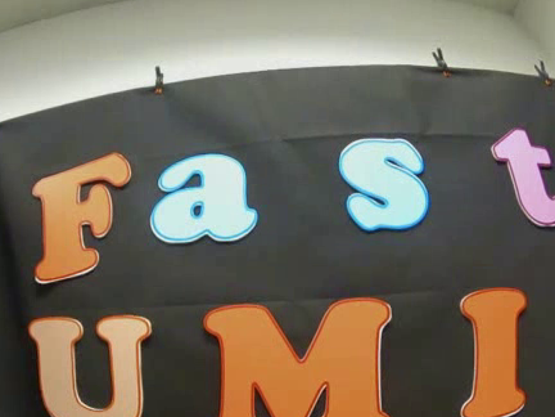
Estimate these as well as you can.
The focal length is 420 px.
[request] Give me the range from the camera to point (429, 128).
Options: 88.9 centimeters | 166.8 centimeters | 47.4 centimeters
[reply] 88.9 centimeters
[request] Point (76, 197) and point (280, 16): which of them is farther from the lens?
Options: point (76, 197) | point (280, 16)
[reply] point (280, 16)
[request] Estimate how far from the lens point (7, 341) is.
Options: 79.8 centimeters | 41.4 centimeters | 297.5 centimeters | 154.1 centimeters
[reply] 79.8 centimeters
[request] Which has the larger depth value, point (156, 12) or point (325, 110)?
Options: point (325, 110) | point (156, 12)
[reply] point (156, 12)
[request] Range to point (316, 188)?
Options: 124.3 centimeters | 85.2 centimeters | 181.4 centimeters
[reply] 85.2 centimeters
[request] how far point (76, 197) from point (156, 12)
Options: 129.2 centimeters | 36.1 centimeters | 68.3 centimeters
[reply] 129.2 centimeters
